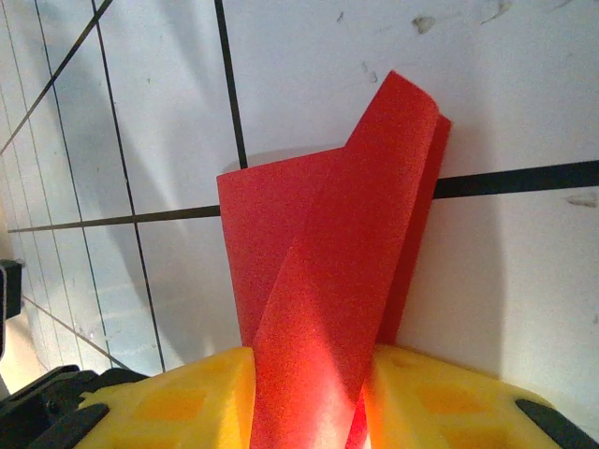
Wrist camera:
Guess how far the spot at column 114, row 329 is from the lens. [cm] Looks like 25.2 cm.
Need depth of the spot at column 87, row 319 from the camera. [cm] Roughly 30.0 cm.
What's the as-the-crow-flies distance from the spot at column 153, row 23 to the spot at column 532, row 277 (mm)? Around 151 mm.
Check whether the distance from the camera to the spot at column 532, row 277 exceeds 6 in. No.
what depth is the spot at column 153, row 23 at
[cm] I'd say 14.1 cm.
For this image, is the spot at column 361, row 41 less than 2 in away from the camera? No.
